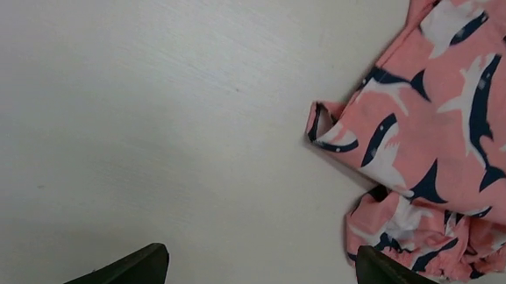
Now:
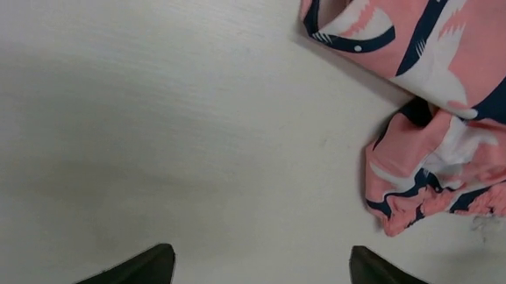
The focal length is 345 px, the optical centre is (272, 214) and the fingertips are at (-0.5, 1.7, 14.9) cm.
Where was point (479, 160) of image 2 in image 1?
[423, 228]
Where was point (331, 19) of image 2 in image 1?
[323, 133]
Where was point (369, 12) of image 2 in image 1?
[344, 131]
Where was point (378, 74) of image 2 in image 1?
[350, 165]
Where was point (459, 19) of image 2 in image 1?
[396, 140]
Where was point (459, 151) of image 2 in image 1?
[408, 220]
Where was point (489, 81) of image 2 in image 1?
[418, 174]
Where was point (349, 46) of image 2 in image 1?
[333, 148]
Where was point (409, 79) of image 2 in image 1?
[369, 169]
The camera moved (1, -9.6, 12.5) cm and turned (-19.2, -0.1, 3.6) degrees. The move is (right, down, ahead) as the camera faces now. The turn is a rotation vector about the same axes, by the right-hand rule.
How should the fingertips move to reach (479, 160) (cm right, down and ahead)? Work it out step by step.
Match in image 1: (423, 228)
Lens distortion: small
With the camera's turn undone = (423, 228) rotated by (19.2, 0.1, -3.6) degrees = (428, 99)
Parallax in y = 99 − 160 = -61 px
Pixels from centre = 99 − 214 = -115 px
Depth = (focal length × move down − pixels from centre × move ahead) / parallax = (345 × (-9.6) − (-115) × 12.5) / (-61) = (-3312 − (-1437.5)) / (-61) = -1874.5 / (-61) = 30.7 cm
Right of the camera ≈ 18.6 cm
Down from the camera ≈ -4.8 cm
Offset = (right, down, depth) − fingertips = (18.6, -4.8, 30.7) − (-0.5, 1.7, 14.9) = (19.1, -6.5, 15.8) cm
Between the fingers? no
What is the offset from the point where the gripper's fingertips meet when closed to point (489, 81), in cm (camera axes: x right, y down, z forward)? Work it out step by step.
Match in image 1: (418, 174)
Lens distortion: small
With the camera's turn undone = (418, 174) rotated by (19.2, 0.1, -3.6) degrees = (428, 36)
Parallax in x = 428 − 489 = -61 px
Pixels from centre = 428 − 272 = 156 px
Depth = (focal length × move right − pixels from centre × move ahead) / parallax = (345 × 1 − 156 × 12.5) / (-61) = (345 − 1950) / (-61) = -1605 / (-61) = 26.3 cm
Right of the camera ≈ 16.8 cm
Down from the camera ≈ -10.2 cm
Offset = (right, down, depth) − fingertips = (16.8, -10.2, 26.3) − (-0.5, 1.7, 14.9) = (17.3, -11.9, 11.4) cm
Between the fingers? no
